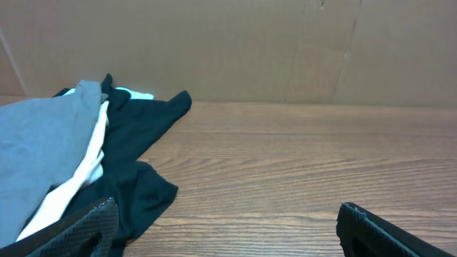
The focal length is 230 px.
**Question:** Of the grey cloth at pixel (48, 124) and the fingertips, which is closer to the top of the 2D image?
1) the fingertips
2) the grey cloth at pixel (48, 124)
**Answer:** 2

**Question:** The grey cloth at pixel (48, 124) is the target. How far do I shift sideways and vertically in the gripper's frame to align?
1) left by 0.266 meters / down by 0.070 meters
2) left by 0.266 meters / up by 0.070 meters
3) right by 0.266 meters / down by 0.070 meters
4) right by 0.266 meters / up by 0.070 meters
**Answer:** 1

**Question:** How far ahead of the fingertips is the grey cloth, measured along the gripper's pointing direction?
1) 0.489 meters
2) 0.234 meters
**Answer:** 2

